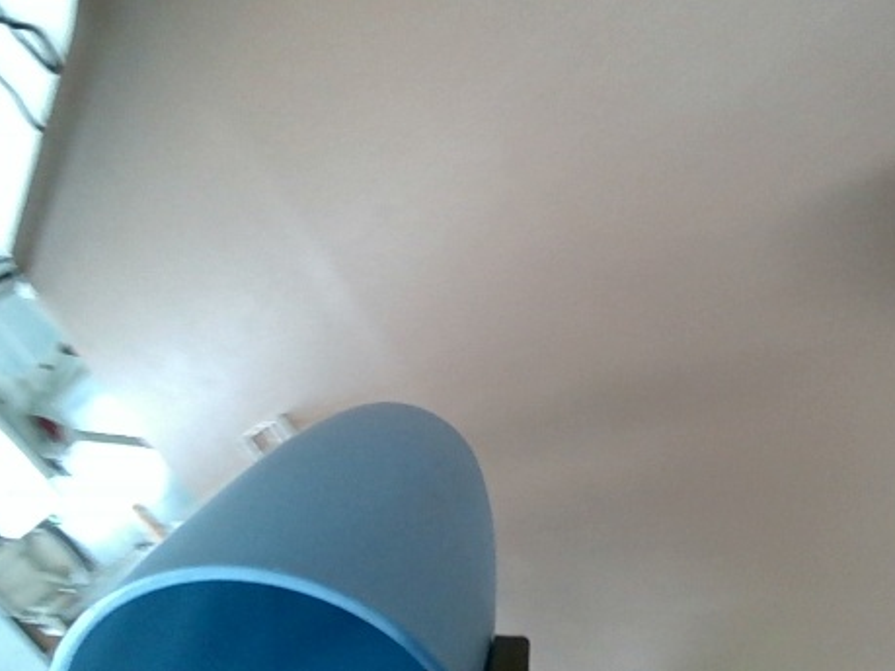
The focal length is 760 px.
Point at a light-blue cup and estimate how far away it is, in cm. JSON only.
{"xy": [328, 580], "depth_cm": 11.5}
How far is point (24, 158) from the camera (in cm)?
90.1
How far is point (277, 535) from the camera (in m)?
0.123
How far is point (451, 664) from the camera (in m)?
0.123
